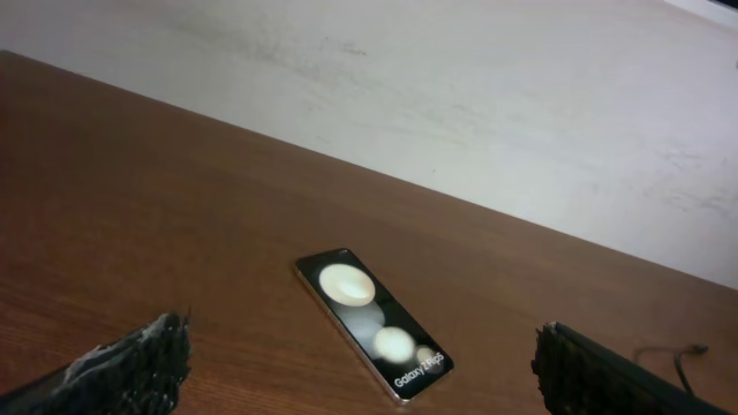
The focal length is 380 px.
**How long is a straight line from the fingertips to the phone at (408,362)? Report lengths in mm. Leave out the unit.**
234

